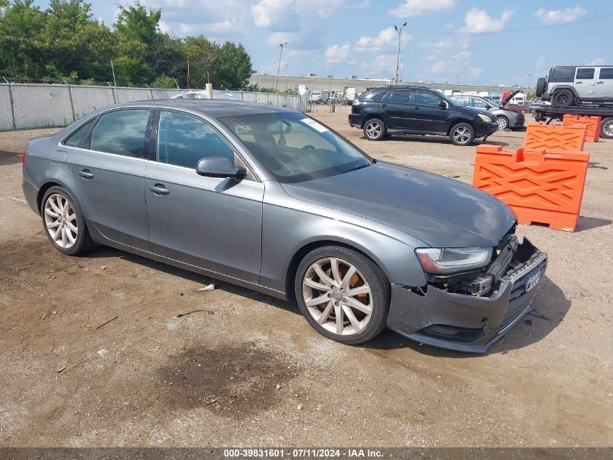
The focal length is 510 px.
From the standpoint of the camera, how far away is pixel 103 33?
1664 inches

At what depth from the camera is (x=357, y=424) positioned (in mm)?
2816

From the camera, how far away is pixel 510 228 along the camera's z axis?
3.83m

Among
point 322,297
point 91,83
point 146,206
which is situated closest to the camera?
point 322,297

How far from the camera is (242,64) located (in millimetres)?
71257

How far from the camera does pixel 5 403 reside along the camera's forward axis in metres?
2.96

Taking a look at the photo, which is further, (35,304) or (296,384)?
(35,304)

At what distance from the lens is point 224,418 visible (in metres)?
2.85

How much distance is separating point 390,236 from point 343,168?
4.10 ft

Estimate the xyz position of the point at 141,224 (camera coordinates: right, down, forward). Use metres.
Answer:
(-1.46, -0.05, 4.50)

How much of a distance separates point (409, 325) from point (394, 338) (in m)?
0.49

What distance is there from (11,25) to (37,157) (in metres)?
47.0

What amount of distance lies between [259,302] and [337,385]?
134 centimetres

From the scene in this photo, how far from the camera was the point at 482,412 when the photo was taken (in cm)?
295

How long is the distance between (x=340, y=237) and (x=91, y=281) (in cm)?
260

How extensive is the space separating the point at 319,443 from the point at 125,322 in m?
1.99

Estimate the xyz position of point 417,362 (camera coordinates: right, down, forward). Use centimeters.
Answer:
(76, 90, 346)

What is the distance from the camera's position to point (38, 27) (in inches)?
1746

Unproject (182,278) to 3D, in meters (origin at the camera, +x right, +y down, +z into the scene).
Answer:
(-1.17, 0.46, 4.81)

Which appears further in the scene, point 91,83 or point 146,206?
point 91,83

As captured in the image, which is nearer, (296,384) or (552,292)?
(296,384)

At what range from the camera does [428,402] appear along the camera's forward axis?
303 cm

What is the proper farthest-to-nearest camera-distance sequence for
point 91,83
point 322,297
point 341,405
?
point 91,83
point 322,297
point 341,405
